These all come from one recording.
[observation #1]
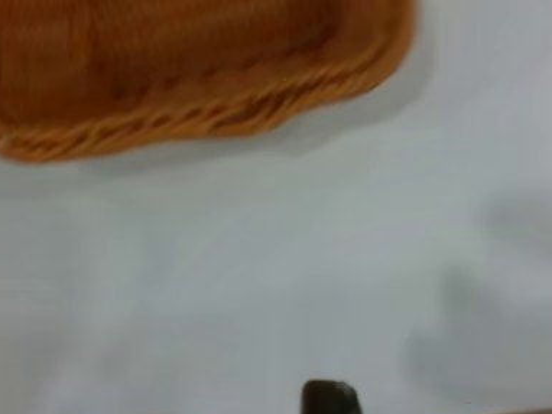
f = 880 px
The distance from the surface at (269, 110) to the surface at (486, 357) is 0.16 metres.
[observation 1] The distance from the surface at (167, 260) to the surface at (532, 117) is 0.19 metres.
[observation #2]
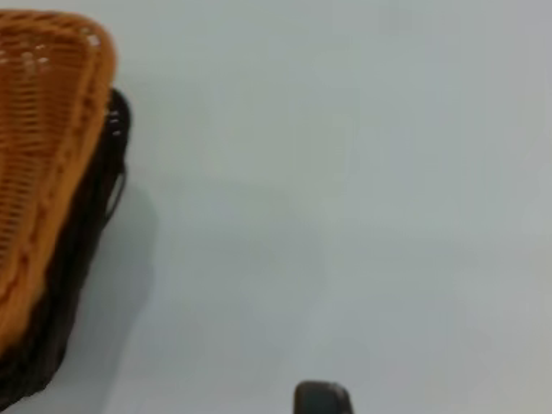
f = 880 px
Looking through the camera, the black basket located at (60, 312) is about 0.44 metres away.
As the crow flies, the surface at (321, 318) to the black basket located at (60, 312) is 0.17 metres.
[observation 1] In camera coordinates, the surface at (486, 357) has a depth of 0.42 metres.
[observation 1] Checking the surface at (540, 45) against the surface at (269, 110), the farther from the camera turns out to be the surface at (540, 45).
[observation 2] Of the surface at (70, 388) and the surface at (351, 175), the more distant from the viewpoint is the surface at (351, 175).
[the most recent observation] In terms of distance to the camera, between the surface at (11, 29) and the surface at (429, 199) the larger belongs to the surface at (429, 199).
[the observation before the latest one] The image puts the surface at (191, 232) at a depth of 0.45 metres.
